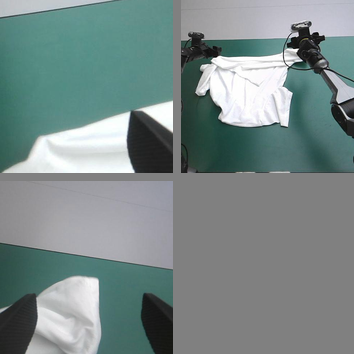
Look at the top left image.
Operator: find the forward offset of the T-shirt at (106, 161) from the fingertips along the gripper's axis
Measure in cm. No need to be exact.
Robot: Looks like 9 centimeters.
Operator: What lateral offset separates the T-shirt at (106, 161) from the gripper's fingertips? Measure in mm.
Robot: Something like 50 millimeters right.
